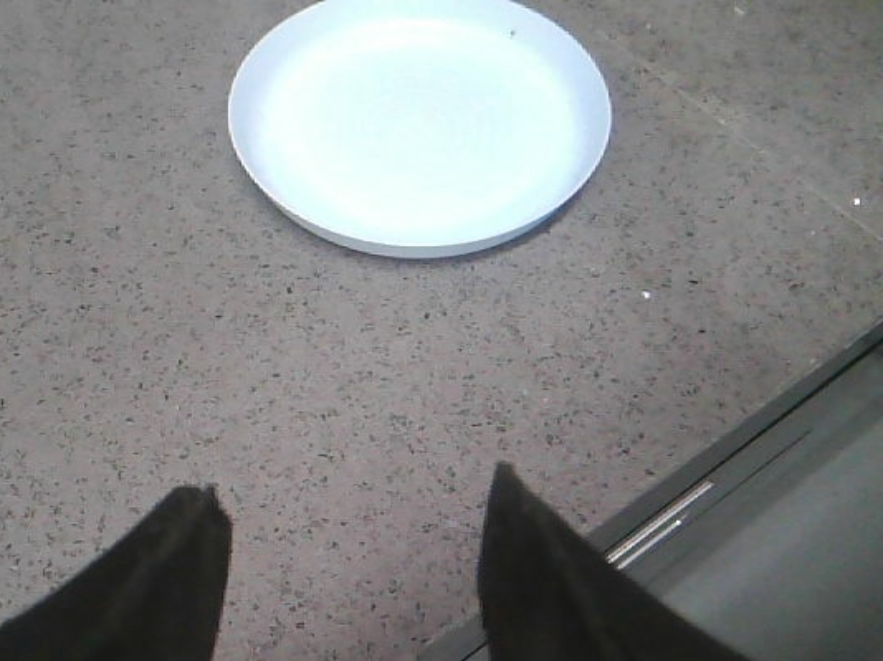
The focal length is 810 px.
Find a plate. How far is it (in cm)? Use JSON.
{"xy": [414, 128], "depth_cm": 40.6}
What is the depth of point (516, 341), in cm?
34.3
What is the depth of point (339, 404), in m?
0.329
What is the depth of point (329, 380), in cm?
33.4
